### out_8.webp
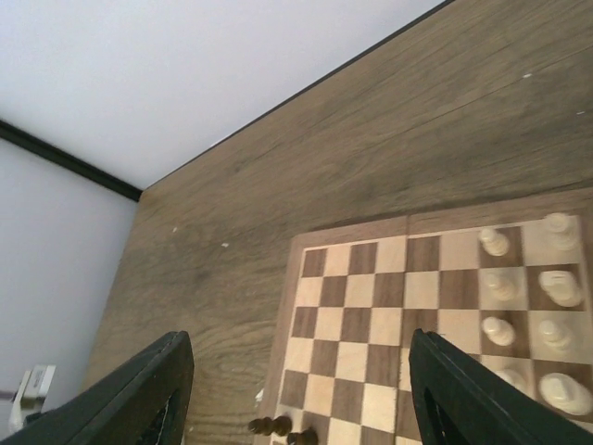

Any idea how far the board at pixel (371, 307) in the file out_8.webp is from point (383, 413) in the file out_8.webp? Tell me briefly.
Estimated: 8.3 cm.

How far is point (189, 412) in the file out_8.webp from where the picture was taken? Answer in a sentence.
It's 45.2 cm away.

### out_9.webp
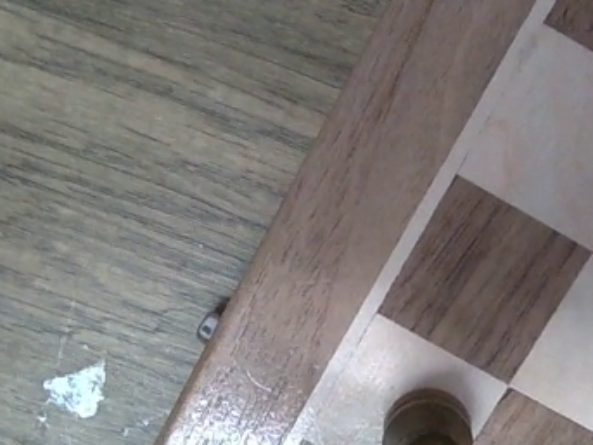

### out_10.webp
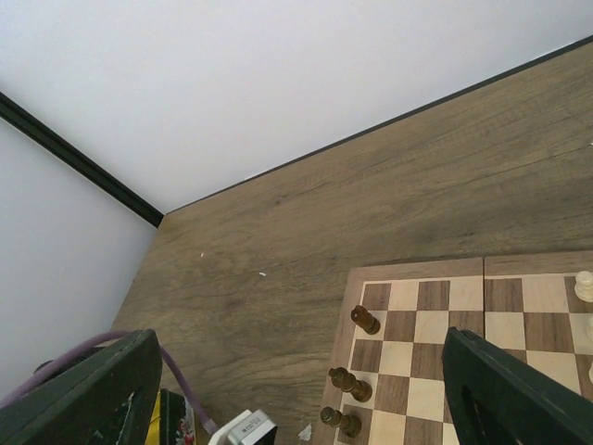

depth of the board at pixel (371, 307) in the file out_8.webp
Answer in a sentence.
It's roughly 31.6 cm from the lens.

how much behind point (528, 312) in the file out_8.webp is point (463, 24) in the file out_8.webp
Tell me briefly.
By about 17.8 cm.

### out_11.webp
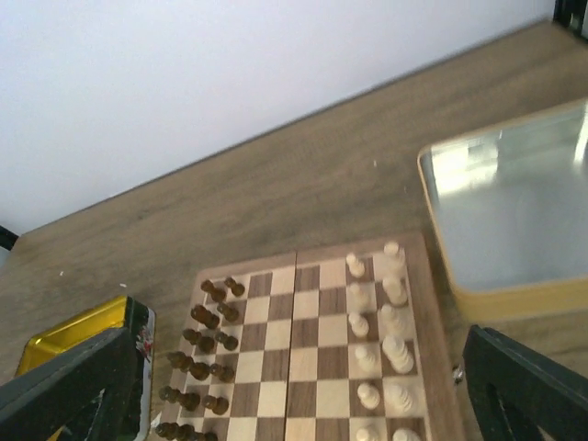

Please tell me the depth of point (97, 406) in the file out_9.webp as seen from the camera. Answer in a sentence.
The depth is 17.1 cm.

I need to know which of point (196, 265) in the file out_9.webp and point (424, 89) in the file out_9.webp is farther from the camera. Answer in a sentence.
Point (196, 265) in the file out_9.webp sits farther back.

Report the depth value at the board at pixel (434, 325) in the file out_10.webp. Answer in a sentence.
It's about 32.5 cm away.

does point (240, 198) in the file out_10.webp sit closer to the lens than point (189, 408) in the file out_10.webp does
nope

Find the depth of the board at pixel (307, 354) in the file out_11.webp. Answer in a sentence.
The board at pixel (307, 354) in the file out_11.webp sits about 34.6 cm away.

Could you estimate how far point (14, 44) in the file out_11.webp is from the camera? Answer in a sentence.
Point (14, 44) in the file out_11.webp sits about 54.0 cm away.

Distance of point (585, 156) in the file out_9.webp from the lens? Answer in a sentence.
That's 11.8 cm.

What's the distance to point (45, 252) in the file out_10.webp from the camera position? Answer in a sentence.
The depth is 72.0 cm.

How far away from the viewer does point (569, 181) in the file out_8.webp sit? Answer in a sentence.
It's 27.5 cm away.

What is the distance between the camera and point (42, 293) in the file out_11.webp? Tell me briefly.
Estimated at 64.1 cm.

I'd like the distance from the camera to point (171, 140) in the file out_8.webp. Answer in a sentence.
I'd estimate 76.5 cm.

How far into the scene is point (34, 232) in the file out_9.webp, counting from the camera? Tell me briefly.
Somewhere near 16.7 cm.

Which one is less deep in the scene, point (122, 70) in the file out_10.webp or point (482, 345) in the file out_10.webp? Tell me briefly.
Should be point (482, 345) in the file out_10.webp.

